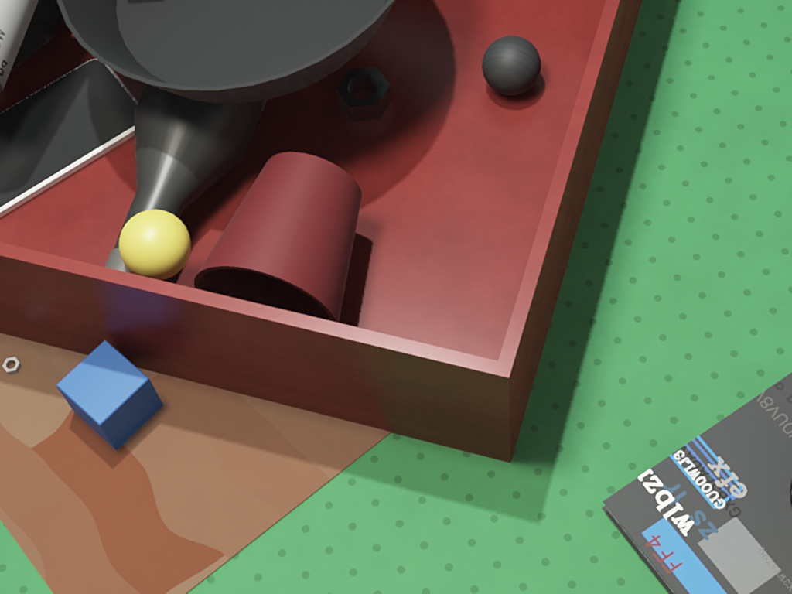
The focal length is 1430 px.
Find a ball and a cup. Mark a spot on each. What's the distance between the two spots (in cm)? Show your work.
Ball: pixel (511, 65), depth ≈ 94.9 cm
Cup: pixel (288, 239), depth ≈ 84.0 cm
Offset in the image plane ≈ 18.4 cm
Depth offset = 94.9 - 84.0 = 10.9 cm
Straight-line distance = √(offset in the image plane² + depth offset²) = √(18.4² + 10.9²) = 21.4 cm
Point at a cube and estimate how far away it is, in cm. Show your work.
Location: (110, 394)
Edges: (80, 362), (141, 425)
Size in the image = √((141 - 80)² + (425 - 362)²) = 88 px
Actual size ≈ 5.4 cm
Depth = focal length · actual size / size in the image = 1430 · 5.4 / 88 = 87.8 cm
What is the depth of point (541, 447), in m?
0.860
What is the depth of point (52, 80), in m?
1.018
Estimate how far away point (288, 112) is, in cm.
98.9
